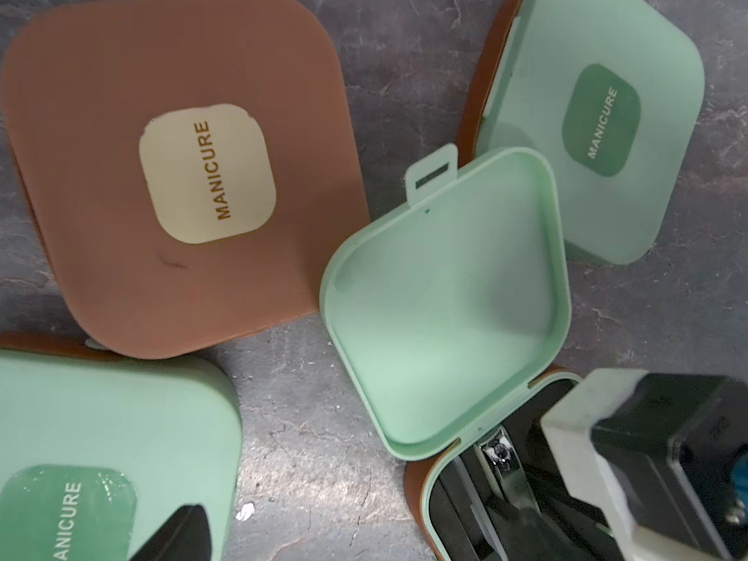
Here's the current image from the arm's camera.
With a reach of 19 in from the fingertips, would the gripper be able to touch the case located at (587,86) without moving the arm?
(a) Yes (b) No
(a)
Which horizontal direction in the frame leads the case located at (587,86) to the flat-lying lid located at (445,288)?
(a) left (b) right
(a)
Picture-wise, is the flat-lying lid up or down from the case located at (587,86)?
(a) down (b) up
(a)
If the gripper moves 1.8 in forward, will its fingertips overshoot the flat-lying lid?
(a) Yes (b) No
(b)
